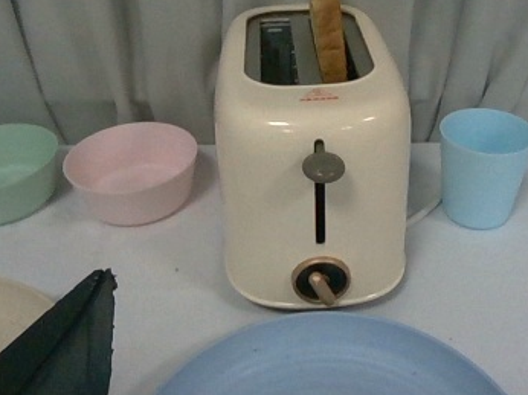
Question: Measure the blue cup for me, longest side.
Answer: About 3.8 in.

Question: gripper aperture needed for the blue cup?
Answer: The blue cup: about 2.4 in.

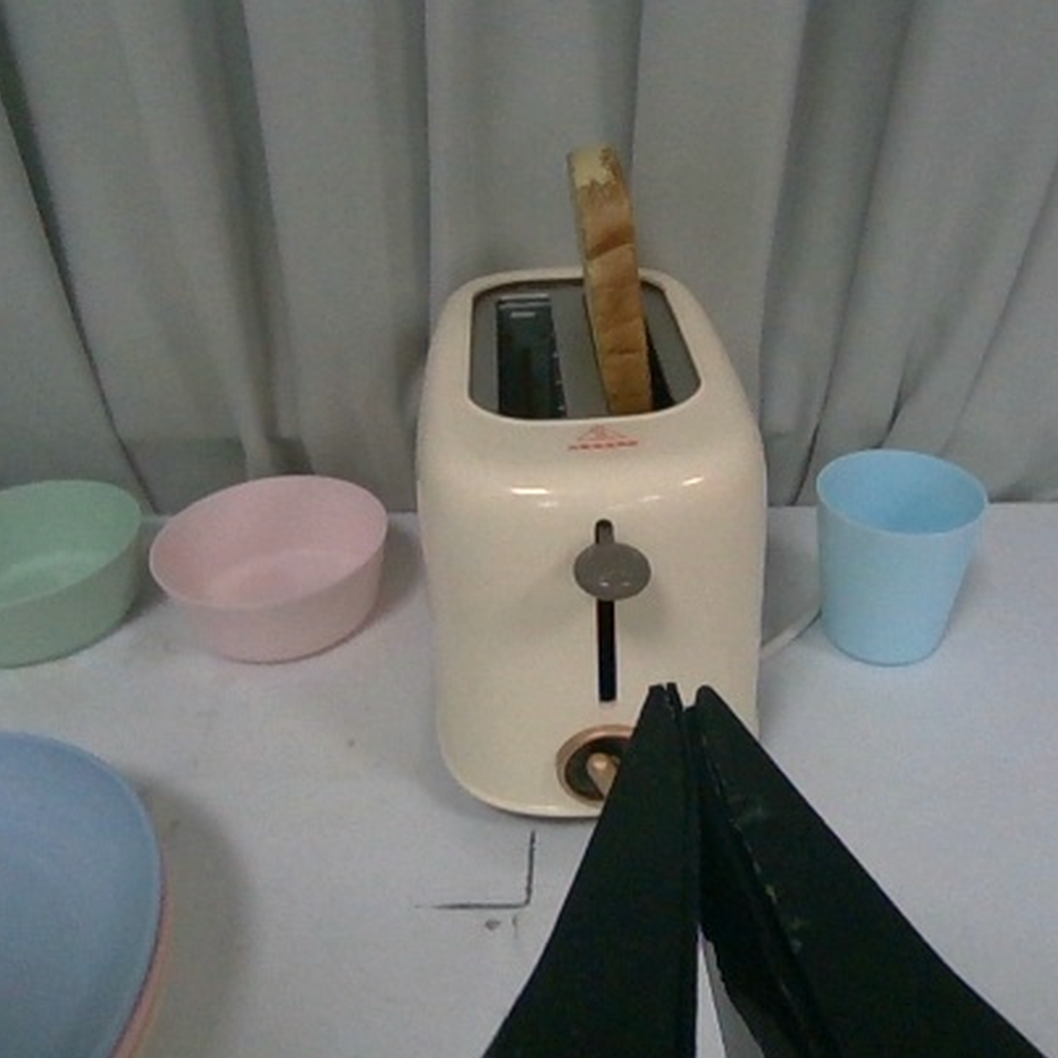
Question: gripper aperture needed for the small pink bowl?
Answer: The small pink bowl: about 4.3 in.

